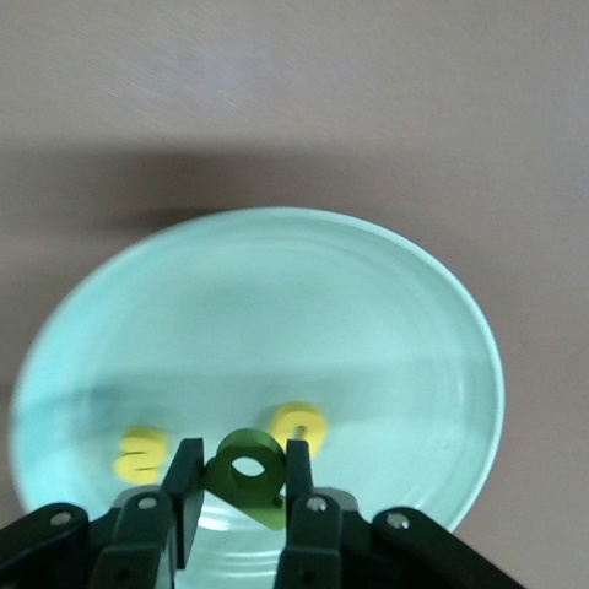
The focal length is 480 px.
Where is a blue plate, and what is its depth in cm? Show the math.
Location: (238, 313)
Opposite edges: (27, 357), (501, 372)
Apparent size = √((501 − 27)² + (372 − 357)²) = 474 px
Physical size ≈ 18.2 cm
Distance = focal length × physical size ÷ apparent size = 480 × 18.2 ÷ 474 = 18.4 cm
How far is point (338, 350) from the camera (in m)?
0.208
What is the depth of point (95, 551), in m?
0.107
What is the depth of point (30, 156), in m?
0.171
